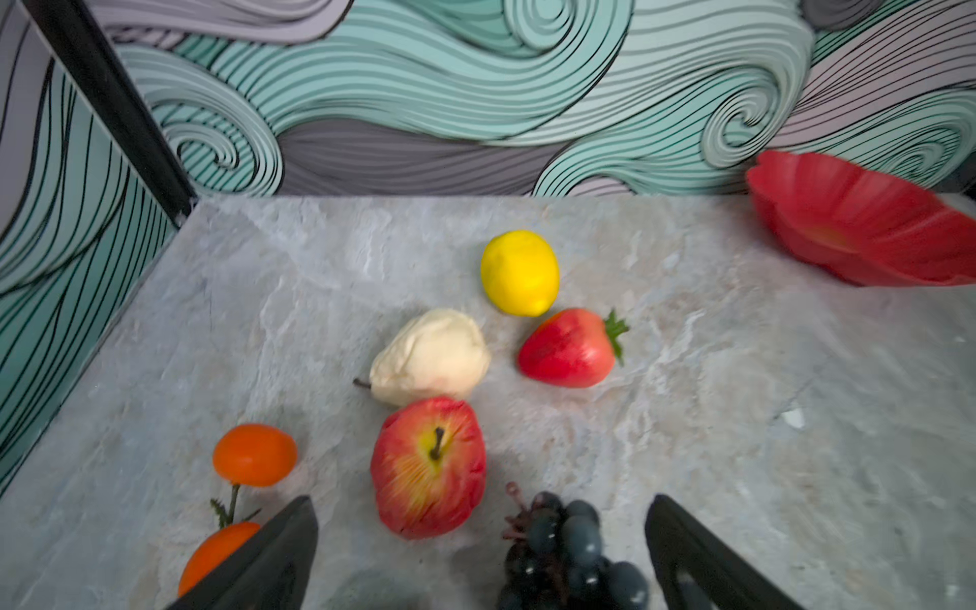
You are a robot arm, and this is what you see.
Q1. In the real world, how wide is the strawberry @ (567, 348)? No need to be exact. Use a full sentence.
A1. A gripper closing on the strawberry @ (567, 348) needs an opening of about 3 inches.

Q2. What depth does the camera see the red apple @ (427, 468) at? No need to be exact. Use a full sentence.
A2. In this image, the depth of the red apple @ (427, 468) is roughly 7 inches.

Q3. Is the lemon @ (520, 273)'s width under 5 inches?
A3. yes

